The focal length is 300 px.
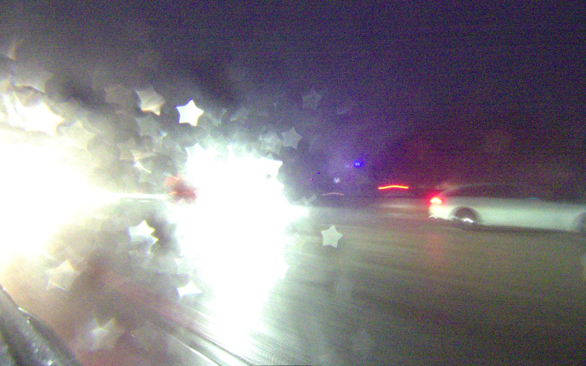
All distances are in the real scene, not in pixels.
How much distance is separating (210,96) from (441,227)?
33.4 feet

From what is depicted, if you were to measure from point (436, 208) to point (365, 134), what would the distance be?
2825 inches

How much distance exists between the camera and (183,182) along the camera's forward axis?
7822 cm

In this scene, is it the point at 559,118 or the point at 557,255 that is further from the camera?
the point at 559,118

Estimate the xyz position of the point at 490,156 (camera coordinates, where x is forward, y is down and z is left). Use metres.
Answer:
(44.33, -3.68, -29.48)

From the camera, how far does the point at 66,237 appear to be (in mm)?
9456

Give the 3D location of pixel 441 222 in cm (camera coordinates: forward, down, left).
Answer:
(992, 128, -498)

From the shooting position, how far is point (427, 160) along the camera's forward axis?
165 ft

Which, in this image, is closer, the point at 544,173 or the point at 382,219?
the point at 382,219

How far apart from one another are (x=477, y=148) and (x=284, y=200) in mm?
38382

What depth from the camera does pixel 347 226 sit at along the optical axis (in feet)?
34.8

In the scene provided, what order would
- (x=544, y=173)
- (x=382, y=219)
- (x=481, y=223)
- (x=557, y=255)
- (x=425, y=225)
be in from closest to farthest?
(x=557, y=255), (x=481, y=223), (x=425, y=225), (x=382, y=219), (x=544, y=173)

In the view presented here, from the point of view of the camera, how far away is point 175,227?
37.5 ft

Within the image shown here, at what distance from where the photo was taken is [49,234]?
398 inches

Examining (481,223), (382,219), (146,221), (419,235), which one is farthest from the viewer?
(146,221)

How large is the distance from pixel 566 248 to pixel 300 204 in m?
12.9

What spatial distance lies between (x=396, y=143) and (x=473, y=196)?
52159 millimetres

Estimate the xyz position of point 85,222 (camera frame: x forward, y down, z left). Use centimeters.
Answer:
(1357, 175, 904)

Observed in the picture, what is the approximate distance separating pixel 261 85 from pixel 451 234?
966 cm

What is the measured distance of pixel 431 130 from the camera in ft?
180

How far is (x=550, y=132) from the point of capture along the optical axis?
4124cm

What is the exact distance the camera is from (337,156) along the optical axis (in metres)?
74.3

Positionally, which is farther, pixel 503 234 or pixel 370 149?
pixel 370 149
